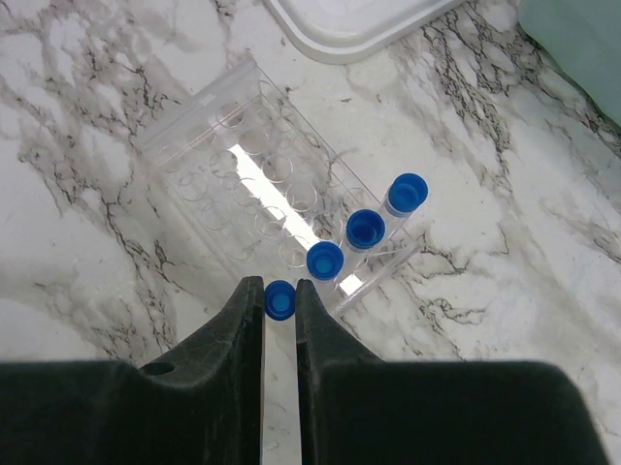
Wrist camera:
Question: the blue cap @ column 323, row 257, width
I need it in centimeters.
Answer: about 1.3 centimeters

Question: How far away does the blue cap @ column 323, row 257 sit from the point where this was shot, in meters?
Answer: about 0.147 meters

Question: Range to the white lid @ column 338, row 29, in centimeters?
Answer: about 24.8 centimeters

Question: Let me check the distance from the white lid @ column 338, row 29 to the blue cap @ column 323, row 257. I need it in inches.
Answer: about 6.5 inches

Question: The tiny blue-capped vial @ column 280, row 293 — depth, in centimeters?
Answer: about 14.3 centimeters

